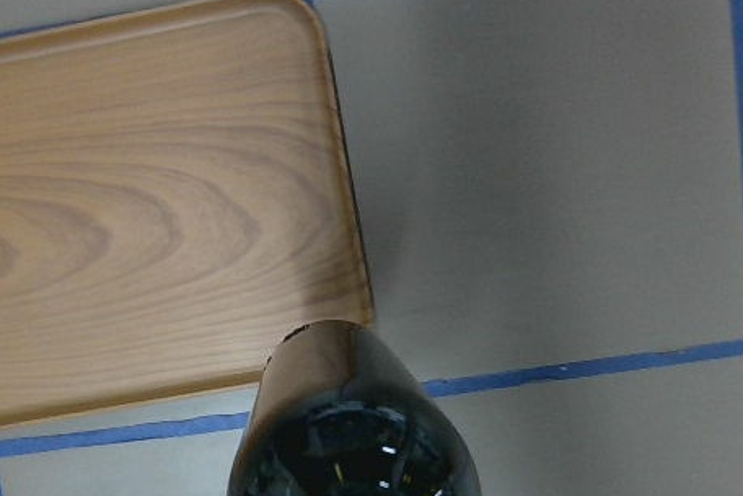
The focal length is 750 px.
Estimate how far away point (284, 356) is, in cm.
30.6
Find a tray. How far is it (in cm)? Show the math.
Position in the image: (88, 216)
Opposite edges: (56, 29), (127, 402)
Span in the image = √((127 - 56)² + (402 - 29)²) = 380 px
Physical span ≈ 22.3 cm
Distance from the camera = focal length × physical span / span in the image = 750 × 22.3 / 380 = 44.0 cm
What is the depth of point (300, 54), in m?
0.431
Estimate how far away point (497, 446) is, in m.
0.471
